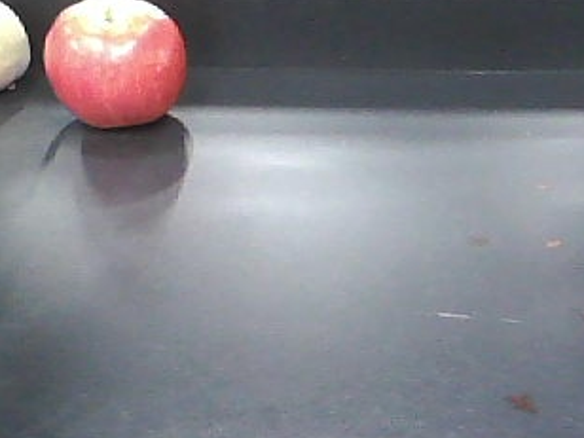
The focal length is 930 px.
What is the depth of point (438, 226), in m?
0.622
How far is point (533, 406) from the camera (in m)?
0.479
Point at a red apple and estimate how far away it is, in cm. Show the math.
Location: (114, 50)
Edges: (44, 60), (184, 60)
Apparent span = 184 - 44 = 140 px
Physical span ≈ 9.8 cm
Depth = focal length × physical span / apparent span = 930 × 9.8 / 140 = 65.1 cm
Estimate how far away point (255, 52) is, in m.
0.816
